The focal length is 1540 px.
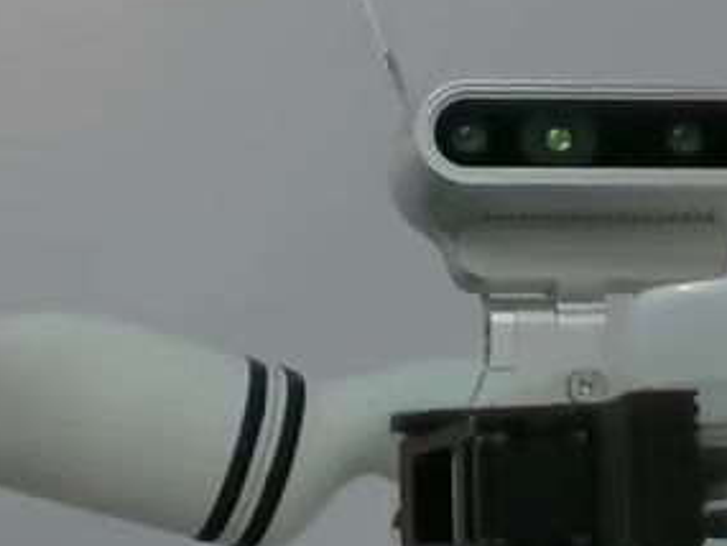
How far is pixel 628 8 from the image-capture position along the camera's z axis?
816 millimetres

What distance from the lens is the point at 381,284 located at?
2.721 feet

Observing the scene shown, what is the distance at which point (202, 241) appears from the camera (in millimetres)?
824

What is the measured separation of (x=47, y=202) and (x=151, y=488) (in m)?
0.362

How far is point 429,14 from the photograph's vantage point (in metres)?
0.815

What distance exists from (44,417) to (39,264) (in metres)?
0.356

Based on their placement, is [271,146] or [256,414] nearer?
[256,414]

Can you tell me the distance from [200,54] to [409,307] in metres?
0.171

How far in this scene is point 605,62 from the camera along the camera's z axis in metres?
0.819

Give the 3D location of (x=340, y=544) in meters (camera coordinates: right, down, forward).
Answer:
(-0.013, 0.148, 0.833)

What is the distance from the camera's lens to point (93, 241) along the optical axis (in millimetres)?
822

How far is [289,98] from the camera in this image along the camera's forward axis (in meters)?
0.818

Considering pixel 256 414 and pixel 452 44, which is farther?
pixel 452 44

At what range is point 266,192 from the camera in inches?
32.39

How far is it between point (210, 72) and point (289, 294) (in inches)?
4.81

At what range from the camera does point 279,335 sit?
831mm

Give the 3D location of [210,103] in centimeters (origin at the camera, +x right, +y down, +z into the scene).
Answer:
(-7.9, -8.8, 81.7)

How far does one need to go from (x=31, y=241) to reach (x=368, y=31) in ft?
0.678

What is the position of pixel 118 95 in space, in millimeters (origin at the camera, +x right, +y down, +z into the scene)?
(-126, -91, 816)

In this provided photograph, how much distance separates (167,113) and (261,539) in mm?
365
